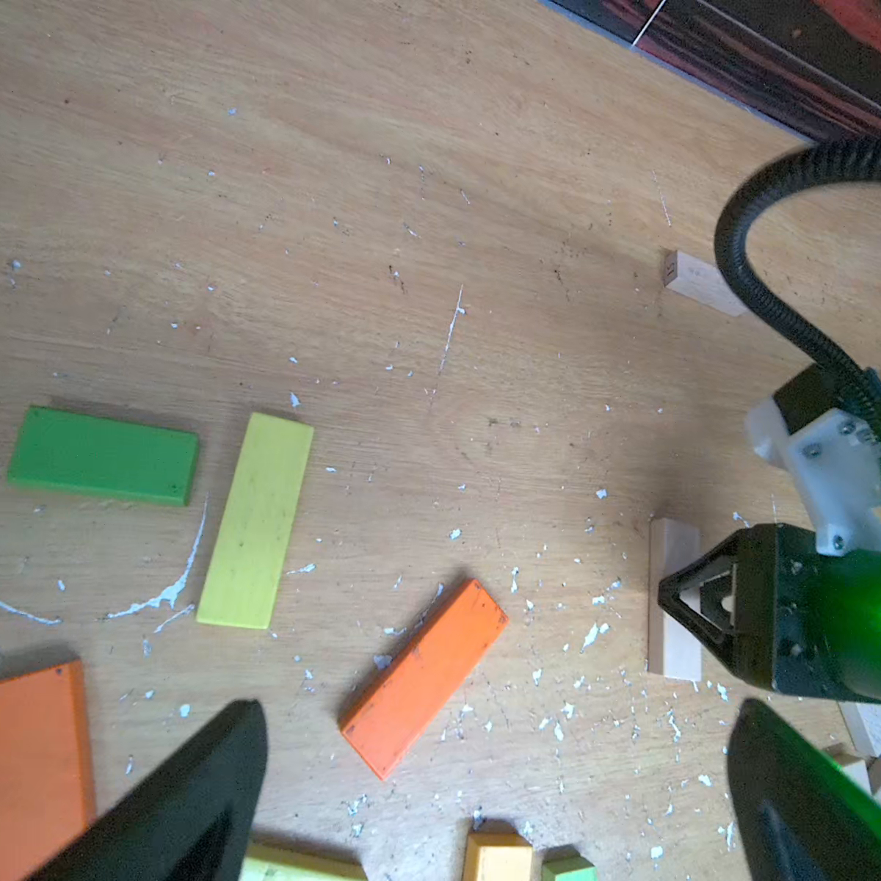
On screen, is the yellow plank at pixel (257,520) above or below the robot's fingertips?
In the image, the yellow plank at pixel (257,520) is above the robot's fingertips.
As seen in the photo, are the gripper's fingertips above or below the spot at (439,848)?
In the photo, the gripper's fingertips are above the spot at (439,848).
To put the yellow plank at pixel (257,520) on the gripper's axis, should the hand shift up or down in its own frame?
You'd move down.
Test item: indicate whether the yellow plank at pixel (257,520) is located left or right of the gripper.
I'm going with left.
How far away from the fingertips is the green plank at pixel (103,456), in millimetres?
198 mm away.
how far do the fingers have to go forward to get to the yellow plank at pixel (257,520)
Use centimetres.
About 12.2 cm along the axis.
